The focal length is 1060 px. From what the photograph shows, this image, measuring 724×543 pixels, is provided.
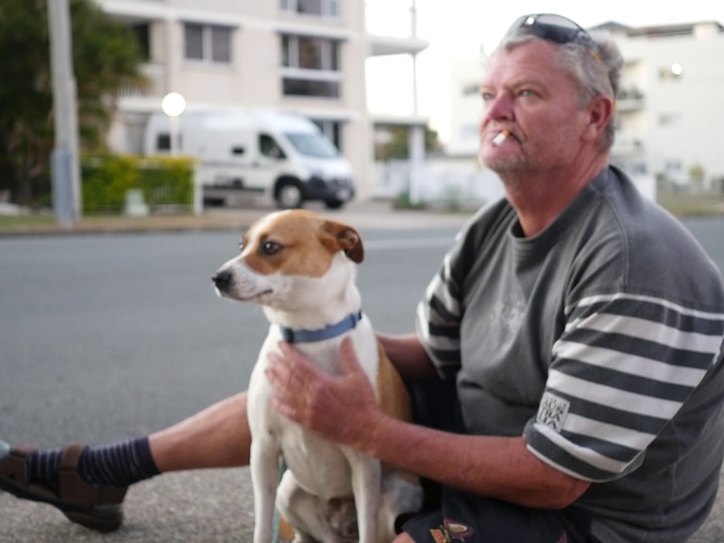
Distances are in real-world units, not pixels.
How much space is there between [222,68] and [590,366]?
33.5m

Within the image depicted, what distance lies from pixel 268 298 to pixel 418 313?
954mm

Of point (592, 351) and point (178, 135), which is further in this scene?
point (178, 135)

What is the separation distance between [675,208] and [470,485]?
28.7 metres

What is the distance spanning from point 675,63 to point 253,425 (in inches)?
2791

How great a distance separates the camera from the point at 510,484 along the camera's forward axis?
2624mm

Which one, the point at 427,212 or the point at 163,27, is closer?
the point at 427,212

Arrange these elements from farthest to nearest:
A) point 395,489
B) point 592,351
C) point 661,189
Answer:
point 661,189, point 395,489, point 592,351

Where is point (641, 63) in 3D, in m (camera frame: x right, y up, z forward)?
(18.37, 13.65, 69.39)

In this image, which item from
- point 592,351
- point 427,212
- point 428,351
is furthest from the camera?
point 427,212

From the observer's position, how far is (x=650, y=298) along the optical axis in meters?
2.52

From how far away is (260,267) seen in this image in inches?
112

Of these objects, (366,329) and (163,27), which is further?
(163,27)

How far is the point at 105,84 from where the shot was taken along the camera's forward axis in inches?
997

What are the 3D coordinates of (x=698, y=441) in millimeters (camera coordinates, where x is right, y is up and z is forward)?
(892, -451, 2799)

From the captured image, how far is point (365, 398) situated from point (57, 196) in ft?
55.6

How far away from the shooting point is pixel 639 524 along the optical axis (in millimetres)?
2766

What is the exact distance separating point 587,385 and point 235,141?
26.8 m

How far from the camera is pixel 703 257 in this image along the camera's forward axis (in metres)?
2.71

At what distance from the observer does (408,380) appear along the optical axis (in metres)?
3.52

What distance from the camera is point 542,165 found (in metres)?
2.88

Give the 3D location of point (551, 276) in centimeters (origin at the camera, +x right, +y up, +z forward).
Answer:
(51, -1, 284)

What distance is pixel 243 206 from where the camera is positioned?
29.2 m
